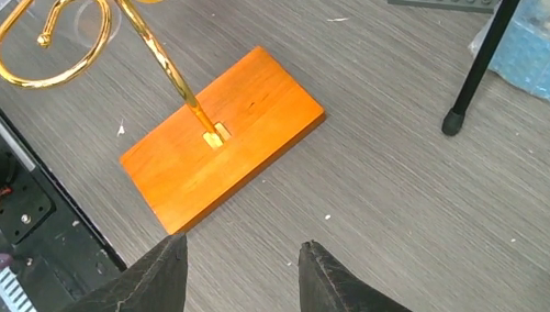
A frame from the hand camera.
- what is distance of the spot at pixel [418, 101] to the camera
I need it in millimetres. Return JSON.
- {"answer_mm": 521}
- what is distance of the spot at pixel [370, 107] to the camera
I need it in millimetres. Return JSON.
- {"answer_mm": 529}
- what is distance of the spot at pixel [175, 39] to the camera
I need it in millimetres. Return JSON.
- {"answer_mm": 620}
- what is distance of the spot at pixel [506, 227] to the camera
I need it in millimetres. Return JSON.
- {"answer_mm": 454}
